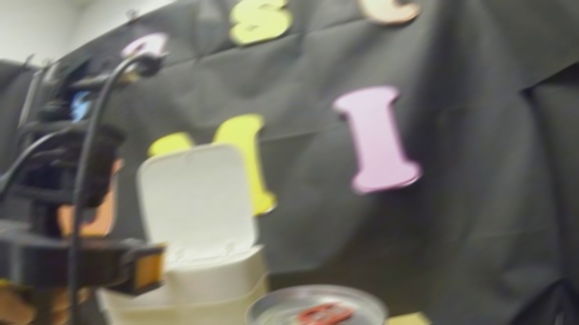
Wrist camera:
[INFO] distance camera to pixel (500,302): 620 millimetres
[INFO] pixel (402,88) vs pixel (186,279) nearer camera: pixel (186,279)
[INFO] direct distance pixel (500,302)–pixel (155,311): 787 millimetres
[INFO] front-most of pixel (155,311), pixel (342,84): pixel (155,311)
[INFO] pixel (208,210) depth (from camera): 511 millimetres
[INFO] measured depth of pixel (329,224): 778 millimetres
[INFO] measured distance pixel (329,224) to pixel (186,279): 512 millimetres
